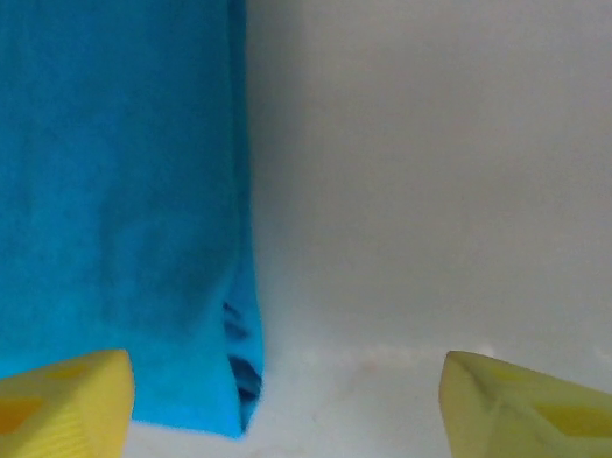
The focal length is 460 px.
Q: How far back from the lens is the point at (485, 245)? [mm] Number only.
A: 129
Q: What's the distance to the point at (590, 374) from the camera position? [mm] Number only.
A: 134
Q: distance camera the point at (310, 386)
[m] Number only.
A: 0.156
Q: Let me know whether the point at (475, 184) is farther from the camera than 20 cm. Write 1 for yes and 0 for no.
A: 0
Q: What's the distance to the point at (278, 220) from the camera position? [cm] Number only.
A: 14.0
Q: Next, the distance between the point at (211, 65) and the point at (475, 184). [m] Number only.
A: 0.076
